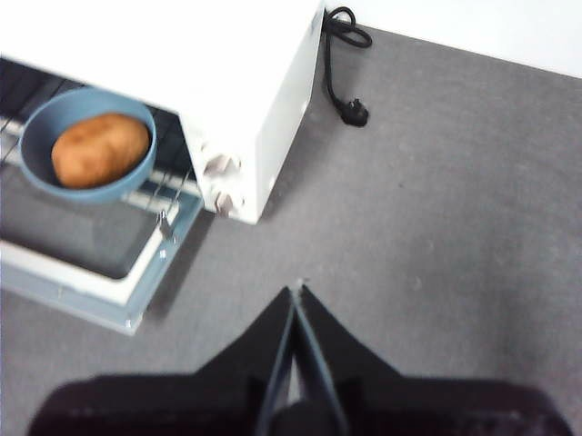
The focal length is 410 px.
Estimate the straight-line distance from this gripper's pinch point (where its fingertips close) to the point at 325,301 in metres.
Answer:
0.353

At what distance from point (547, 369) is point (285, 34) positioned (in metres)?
0.462

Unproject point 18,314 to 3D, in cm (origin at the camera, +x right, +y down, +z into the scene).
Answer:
(-29.8, 10.5, 43.9)

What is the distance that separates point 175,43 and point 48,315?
1.035 ft

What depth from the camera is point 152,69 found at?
335mm

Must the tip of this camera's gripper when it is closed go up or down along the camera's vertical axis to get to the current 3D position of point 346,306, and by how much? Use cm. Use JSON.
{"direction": "down", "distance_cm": 7.9}

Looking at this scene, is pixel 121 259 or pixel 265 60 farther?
pixel 121 259

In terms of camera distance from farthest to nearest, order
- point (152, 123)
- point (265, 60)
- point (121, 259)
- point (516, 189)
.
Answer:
point (516, 189), point (121, 259), point (152, 123), point (265, 60)

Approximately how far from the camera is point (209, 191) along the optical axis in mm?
437

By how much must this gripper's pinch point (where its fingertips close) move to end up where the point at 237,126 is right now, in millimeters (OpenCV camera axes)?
(-47, -97, 188)

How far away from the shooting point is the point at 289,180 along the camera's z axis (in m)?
0.544

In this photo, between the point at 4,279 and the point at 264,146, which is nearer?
the point at 264,146

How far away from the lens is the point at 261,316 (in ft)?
0.346

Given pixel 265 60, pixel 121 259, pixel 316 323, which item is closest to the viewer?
pixel 316 323

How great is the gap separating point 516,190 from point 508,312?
0.177m

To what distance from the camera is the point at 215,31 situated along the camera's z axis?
36.1 centimetres

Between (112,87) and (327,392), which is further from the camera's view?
(112,87)

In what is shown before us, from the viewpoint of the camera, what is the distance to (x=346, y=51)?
65.5cm

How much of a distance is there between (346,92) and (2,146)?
466mm

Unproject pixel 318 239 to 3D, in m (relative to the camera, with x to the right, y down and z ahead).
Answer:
(0.026, 0.029, 0.511)

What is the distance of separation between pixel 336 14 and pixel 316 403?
0.687 meters

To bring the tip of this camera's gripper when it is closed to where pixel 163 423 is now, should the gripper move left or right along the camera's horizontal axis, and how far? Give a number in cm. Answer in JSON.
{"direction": "left", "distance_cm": 1.7}

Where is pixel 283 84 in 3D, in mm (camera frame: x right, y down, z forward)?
(-13, -114, 356)

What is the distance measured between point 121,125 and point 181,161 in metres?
0.121

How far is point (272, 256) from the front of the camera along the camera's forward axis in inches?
19.50

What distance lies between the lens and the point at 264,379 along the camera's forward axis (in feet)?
0.248

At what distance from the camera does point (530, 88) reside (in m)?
0.657
